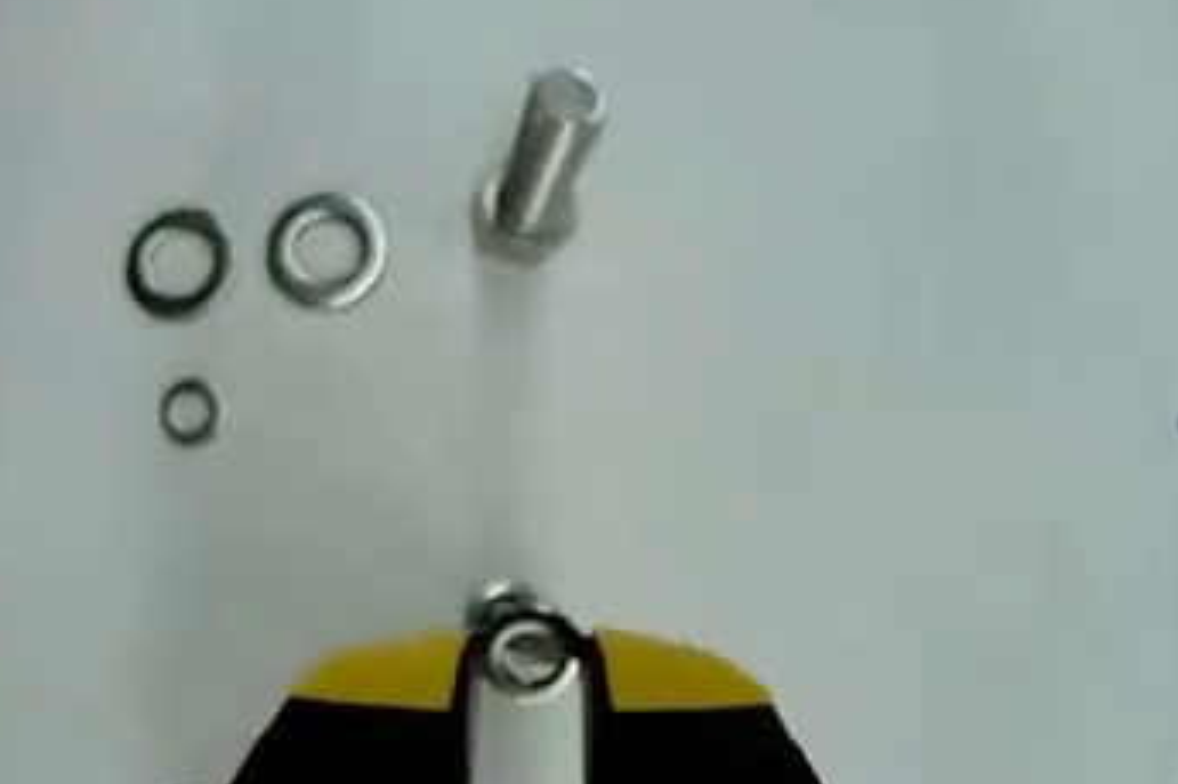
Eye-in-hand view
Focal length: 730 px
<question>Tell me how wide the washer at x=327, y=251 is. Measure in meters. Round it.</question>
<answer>0.04</answer>
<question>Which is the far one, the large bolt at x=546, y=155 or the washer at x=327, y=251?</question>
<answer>washer</answer>
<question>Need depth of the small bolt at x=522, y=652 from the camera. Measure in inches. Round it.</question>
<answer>5</answer>
